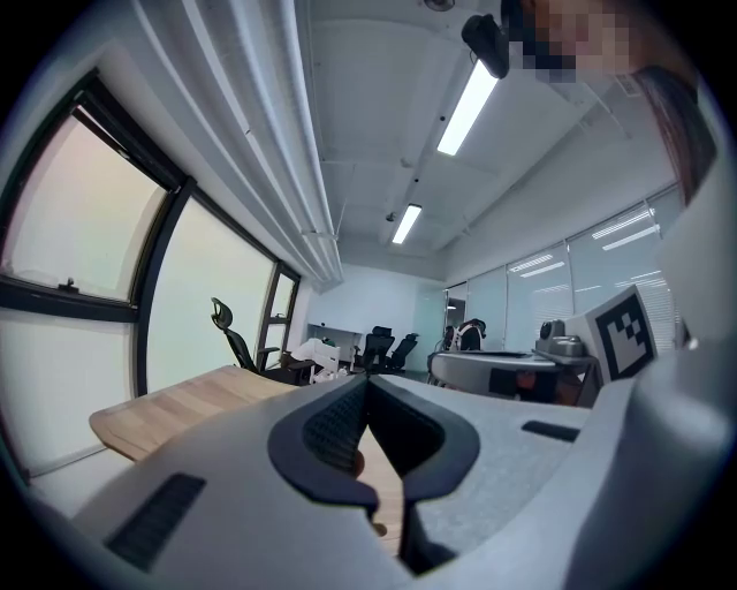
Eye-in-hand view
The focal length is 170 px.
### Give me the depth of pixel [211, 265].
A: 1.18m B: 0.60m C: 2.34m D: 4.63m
A

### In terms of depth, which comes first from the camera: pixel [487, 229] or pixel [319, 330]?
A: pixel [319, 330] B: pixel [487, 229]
B

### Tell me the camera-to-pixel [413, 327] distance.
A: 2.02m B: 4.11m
B

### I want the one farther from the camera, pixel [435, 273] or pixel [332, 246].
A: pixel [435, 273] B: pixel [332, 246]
A

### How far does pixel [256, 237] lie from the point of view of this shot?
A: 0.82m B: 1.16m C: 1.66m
C

